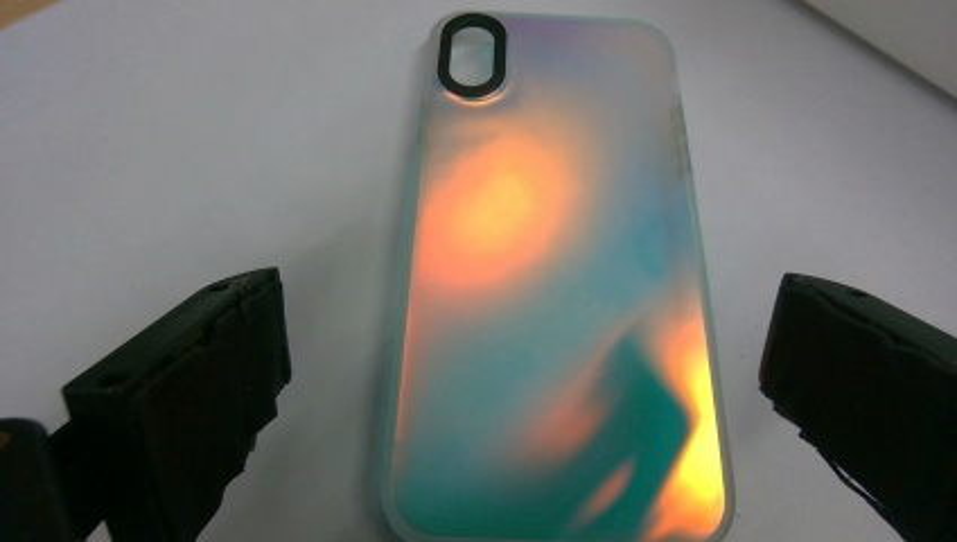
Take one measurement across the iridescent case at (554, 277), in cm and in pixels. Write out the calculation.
True size ≈ 7.8 cm
Edge pixels: (407, 277), (703, 277)
Size in the image = 703 - 407 = 296 px
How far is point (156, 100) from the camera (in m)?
0.145
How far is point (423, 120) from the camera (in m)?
0.145
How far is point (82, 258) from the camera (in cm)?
12.5
